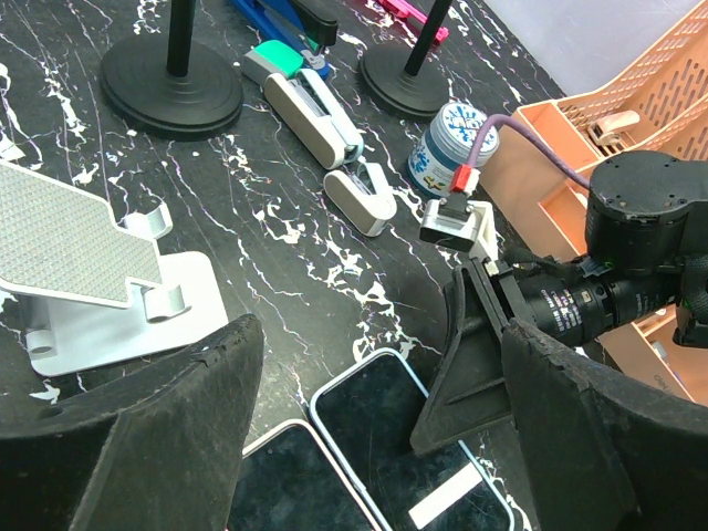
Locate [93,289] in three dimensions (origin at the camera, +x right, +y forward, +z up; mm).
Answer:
(-118, 225, -11)

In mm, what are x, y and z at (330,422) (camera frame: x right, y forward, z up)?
(-15, 315, -103)

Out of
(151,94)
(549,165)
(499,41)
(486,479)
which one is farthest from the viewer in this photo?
(499,41)

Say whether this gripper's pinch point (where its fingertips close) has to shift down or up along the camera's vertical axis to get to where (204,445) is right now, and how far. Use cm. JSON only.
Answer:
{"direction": "down", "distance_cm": 1.9}

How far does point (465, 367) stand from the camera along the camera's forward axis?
0.298 m

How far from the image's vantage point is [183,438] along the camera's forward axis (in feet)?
0.309

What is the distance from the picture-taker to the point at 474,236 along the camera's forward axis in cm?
33.2

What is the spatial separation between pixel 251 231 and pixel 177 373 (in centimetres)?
29.0

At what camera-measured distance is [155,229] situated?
0.932 ft

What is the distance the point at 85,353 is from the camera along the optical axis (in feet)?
0.951

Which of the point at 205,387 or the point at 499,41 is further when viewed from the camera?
the point at 499,41

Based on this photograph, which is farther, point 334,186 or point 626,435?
point 334,186

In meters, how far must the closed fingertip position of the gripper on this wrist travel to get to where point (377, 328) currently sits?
0.230

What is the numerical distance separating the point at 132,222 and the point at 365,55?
0.350 metres

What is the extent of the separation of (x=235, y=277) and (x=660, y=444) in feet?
1.059

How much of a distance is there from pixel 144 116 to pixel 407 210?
23.4 cm

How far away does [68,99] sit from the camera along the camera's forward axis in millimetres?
382

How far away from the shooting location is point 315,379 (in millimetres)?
339

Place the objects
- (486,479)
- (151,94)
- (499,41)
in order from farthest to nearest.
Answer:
(499,41), (151,94), (486,479)

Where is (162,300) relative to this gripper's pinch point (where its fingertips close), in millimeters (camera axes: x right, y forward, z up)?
(-110, 112, 1)

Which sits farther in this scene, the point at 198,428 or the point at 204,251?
the point at 204,251

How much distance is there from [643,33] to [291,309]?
0.614 metres

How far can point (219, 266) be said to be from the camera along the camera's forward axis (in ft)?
1.171

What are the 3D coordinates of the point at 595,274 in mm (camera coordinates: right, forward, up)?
(156, 298, -6)

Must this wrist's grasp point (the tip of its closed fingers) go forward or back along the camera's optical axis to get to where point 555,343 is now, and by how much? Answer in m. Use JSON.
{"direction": "back", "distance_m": 0.036}

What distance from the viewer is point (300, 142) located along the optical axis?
44.8cm

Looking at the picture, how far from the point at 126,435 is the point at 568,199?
470 mm
